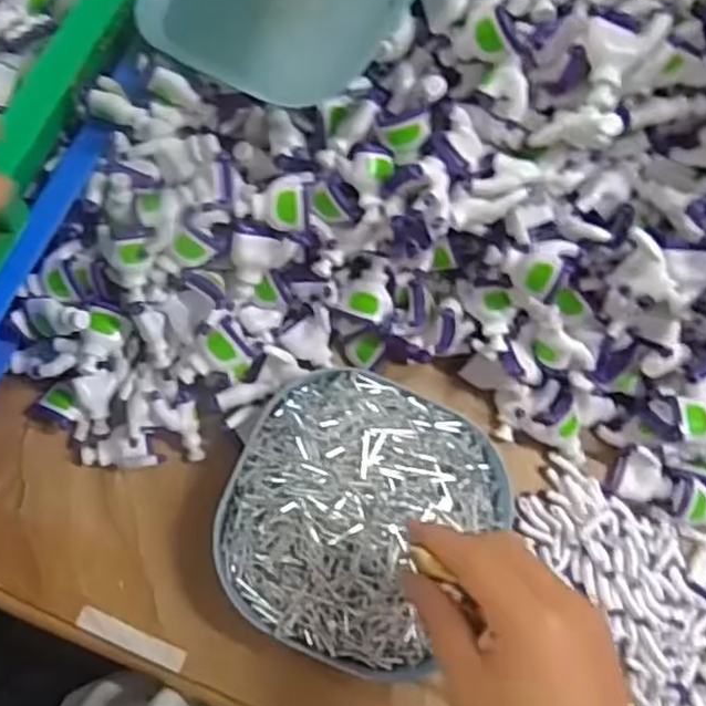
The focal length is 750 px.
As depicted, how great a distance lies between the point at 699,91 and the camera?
1.273ft

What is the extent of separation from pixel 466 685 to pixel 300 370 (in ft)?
0.58

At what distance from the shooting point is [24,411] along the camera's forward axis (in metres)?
0.41

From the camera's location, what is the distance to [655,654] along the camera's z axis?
441mm

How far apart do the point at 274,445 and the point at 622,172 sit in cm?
23.1

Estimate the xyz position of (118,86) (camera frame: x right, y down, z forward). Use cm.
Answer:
(-12.5, -14.2, 37.7)

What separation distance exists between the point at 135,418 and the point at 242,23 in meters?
0.22

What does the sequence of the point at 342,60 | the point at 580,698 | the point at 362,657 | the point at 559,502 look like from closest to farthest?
the point at 580,698, the point at 342,60, the point at 362,657, the point at 559,502

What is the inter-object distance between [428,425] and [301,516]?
0.275ft

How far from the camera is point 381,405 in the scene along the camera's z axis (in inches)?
16.20

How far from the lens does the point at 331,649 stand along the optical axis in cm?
39.2

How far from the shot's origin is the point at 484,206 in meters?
0.38

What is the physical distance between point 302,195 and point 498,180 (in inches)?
3.70

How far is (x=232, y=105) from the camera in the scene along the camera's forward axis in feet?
1.27

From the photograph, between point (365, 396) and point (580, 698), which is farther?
point (365, 396)

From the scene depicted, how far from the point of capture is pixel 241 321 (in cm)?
42.9

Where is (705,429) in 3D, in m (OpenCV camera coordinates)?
(0.184, 0.039, 0.443)

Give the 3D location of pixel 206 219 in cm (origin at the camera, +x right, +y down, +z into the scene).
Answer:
(-7.8, -7.0, 38.4)

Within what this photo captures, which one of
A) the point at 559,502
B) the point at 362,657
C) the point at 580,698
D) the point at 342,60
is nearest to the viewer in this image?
the point at 580,698

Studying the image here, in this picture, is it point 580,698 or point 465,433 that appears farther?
point 465,433

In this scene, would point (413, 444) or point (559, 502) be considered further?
point (559, 502)

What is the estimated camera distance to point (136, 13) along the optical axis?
0.38 m

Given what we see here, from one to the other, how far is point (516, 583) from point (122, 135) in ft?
0.90
